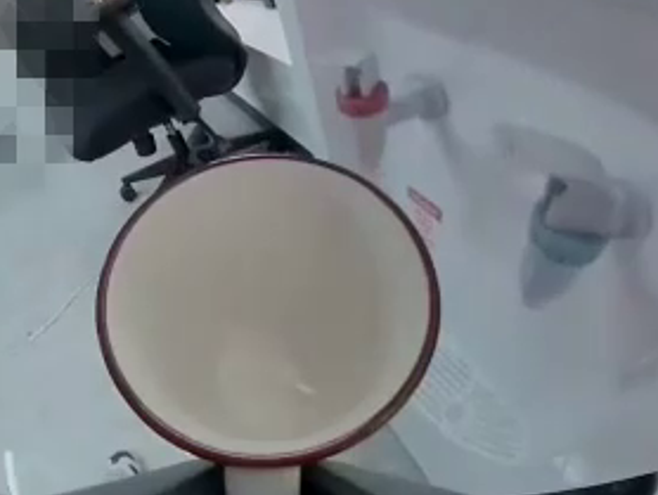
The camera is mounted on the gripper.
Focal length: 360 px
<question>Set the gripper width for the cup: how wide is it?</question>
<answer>86 millimetres.</answer>
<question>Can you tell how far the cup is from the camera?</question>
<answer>100 millimetres.</answer>
